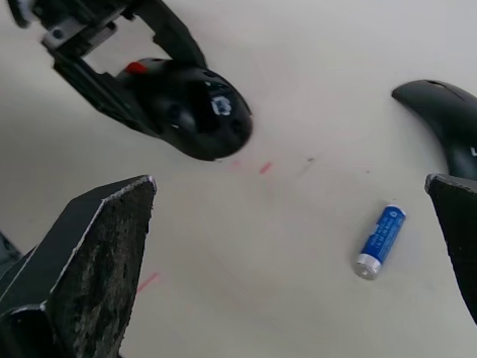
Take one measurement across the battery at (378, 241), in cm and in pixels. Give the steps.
Actual size ≈ 1.3 cm
Edges: (368, 236), (390, 247)
Size in the image = √((390 − 368)² + (247 − 236)²) = 25 px
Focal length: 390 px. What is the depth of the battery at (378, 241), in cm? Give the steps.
Depth = focal length × actual size / size in the image = 390 × 1.3 / 25 = 20.3 cm
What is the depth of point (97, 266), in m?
0.067
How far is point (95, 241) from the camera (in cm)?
6.7
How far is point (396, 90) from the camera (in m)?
0.305
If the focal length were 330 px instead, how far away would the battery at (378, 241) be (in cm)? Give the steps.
Depth = focal length × actual size / size in the image = 330 × 1.3 / 25 = 17.2 cm
